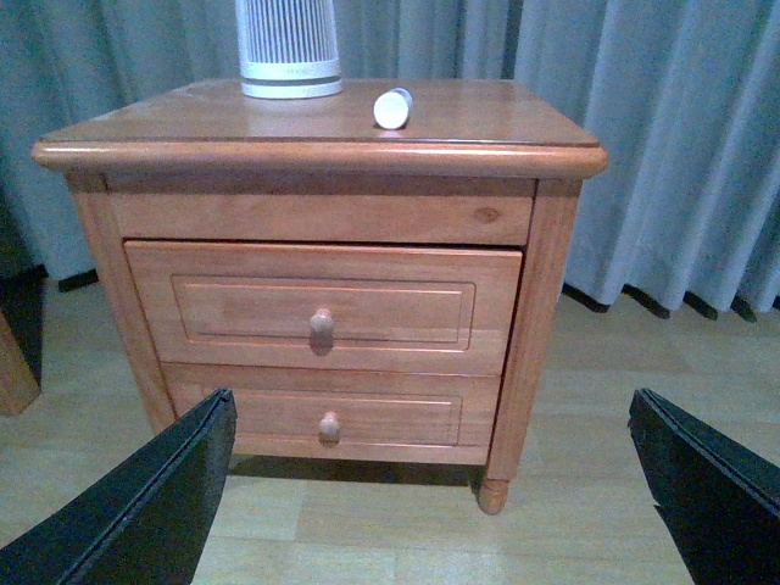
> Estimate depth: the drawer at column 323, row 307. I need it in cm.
48 centimetres.
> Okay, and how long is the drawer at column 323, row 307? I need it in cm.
37 centimetres.
